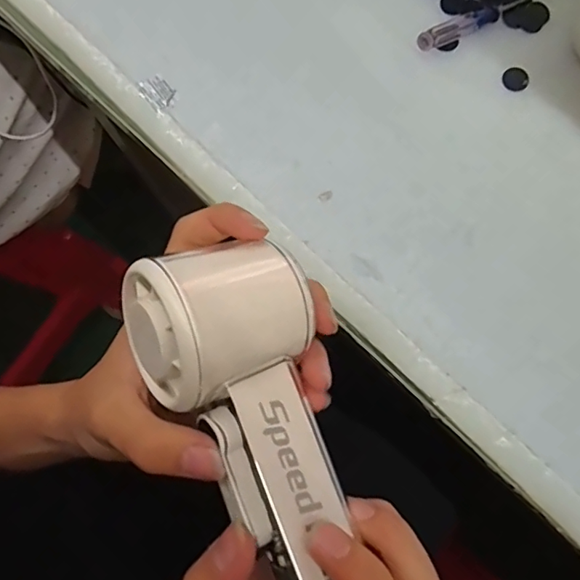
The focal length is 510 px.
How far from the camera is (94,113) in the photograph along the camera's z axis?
0.56 meters

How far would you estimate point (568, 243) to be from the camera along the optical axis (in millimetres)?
284

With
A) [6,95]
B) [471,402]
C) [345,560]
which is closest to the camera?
[345,560]

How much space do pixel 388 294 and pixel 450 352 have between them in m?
0.04

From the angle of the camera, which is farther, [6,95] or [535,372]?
[6,95]

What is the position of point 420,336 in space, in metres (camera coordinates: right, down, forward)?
(0.069, 0.024, 0.274)

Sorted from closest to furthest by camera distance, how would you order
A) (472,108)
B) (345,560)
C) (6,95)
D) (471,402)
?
1. (345,560)
2. (471,402)
3. (472,108)
4. (6,95)

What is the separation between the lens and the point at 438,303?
27.7 cm

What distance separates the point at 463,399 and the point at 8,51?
0.50 m

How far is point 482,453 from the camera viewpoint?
26.9cm

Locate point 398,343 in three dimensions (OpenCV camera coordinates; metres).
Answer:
(0.058, 0.028, 0.273)

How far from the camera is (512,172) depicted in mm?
294

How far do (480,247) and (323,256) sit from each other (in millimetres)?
86

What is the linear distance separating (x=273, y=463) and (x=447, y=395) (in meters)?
0.12

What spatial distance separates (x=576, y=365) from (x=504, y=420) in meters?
0.05

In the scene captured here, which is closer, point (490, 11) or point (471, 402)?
point (471, 402)

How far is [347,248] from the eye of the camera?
28.5 centimetres

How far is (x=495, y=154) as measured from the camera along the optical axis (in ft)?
0.97

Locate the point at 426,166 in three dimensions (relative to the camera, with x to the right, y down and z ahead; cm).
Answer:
(7.9, -7.2, 29.7)

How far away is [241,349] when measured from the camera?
18.4cm

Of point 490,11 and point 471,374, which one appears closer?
point 471,374

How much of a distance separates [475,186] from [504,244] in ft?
0.12

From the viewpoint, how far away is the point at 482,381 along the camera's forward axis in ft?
0.89
